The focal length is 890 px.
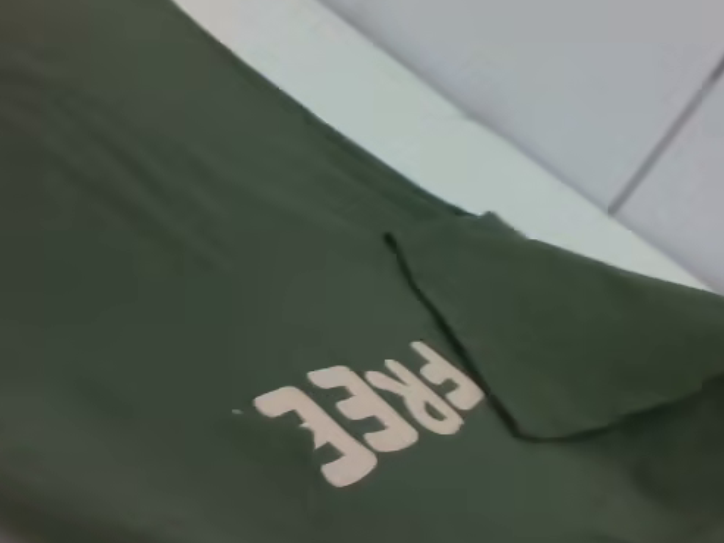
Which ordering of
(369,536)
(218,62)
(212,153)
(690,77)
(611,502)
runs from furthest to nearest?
(690,77) > (218,62) > (212,153) > (611,502) > (369,536)

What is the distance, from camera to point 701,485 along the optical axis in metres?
0.488

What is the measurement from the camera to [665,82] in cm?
90.4

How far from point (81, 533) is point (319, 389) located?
0.148 m

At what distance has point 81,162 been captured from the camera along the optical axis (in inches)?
17.91

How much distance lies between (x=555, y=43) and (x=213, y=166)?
0.543 m

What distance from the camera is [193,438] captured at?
330mm

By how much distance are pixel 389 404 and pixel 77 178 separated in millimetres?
190

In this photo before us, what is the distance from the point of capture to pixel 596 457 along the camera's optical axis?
1.554 feet

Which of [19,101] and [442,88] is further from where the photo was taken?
[442,88]

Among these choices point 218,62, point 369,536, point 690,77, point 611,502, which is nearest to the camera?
point 369,536

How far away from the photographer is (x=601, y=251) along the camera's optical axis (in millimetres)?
817

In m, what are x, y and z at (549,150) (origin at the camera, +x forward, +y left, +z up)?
(0.973, -0.199, 0.129)

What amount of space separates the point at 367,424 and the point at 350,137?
38.7 cm

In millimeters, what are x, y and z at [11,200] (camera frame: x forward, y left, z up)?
(395, 156, 32)

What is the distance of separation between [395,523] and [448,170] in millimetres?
490

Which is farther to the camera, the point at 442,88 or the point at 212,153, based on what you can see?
the point at 442,88

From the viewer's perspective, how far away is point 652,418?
0.512 m

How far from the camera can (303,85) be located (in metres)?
0.786

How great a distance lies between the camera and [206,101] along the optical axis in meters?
0.617

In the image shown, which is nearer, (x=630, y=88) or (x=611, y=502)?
(x=611, y=502)

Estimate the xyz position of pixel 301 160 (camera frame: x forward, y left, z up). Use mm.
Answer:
(613, 41, 76)

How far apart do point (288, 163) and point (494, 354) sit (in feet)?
0.634
